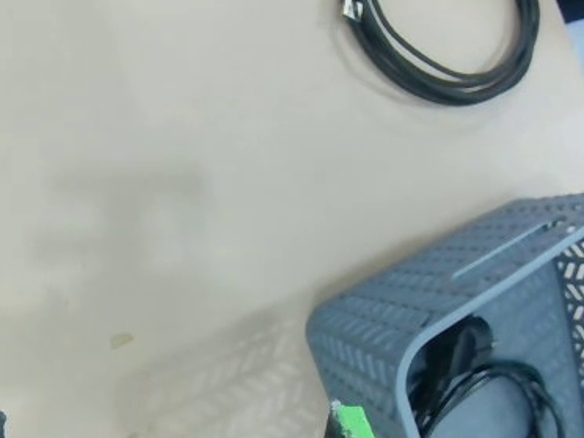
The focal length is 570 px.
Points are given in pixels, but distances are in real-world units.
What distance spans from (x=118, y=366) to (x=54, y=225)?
0.285 ft

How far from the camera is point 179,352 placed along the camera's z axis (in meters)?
0.313

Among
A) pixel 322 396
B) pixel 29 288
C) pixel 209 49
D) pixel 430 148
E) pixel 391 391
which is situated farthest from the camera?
pixel 430 148

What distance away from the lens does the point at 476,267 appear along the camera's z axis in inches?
11.10

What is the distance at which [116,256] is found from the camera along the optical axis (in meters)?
0.301

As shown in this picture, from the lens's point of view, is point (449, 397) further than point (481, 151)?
No

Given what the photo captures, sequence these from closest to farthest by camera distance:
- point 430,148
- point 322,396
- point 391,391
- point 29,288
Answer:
point 391,391
point 29,288
point 322,396
point 430,148

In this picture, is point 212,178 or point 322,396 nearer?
point 212,178

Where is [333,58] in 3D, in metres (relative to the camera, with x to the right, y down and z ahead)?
(0.027, -0.099, 0.345)

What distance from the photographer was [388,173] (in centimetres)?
35.8

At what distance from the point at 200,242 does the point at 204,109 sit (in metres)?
0.076

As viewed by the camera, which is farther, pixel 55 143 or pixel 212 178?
pixel 212 178

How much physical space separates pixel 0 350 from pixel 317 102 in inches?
9.23

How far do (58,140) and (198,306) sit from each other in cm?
12.2

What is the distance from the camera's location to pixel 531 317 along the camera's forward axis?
39.6cm

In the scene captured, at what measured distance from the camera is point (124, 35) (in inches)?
11.91

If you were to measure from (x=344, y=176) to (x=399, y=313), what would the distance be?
4.29 inches

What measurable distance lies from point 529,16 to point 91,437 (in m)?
0.418

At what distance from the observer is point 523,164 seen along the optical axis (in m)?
0.398

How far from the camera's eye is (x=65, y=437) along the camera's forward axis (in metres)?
0.290

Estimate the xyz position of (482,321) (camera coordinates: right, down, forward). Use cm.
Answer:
(12.2, 6.2, 34.4)

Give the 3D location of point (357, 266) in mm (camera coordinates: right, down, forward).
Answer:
(41, 29, 351)

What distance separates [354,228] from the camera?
350 millimetres
